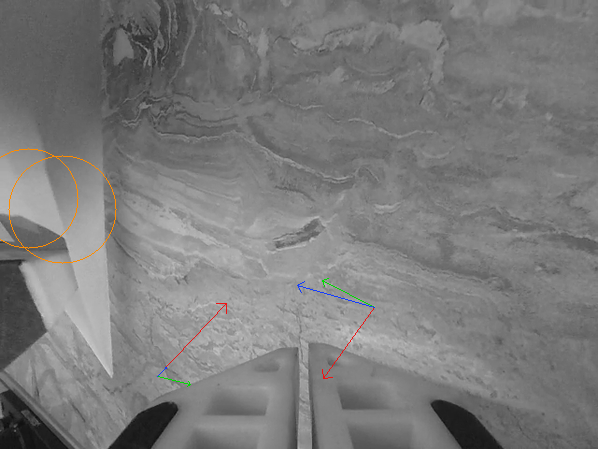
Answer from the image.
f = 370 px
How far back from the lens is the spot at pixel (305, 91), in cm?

12.5

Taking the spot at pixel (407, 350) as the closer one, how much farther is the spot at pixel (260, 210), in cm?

3.2

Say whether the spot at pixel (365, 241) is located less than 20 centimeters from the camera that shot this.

yes

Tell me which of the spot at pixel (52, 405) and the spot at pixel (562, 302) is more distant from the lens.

spot at pixel (52, 405)

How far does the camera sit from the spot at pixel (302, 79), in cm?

12.5

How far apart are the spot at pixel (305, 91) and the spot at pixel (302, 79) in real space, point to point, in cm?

0.4

